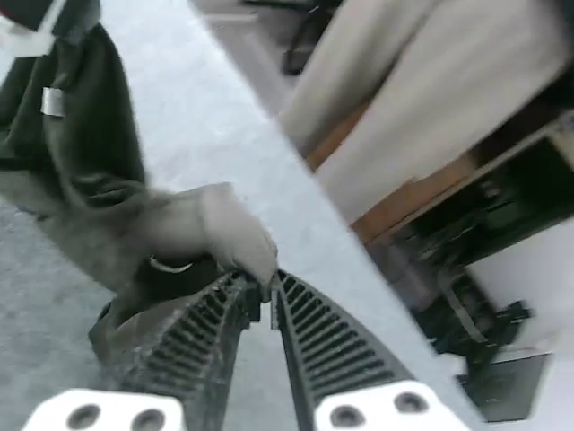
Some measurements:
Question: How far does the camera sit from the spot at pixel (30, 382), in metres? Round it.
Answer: 0.31 m

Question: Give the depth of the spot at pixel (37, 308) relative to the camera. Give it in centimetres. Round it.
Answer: 34 cm

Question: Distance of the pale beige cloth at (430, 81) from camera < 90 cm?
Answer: yes

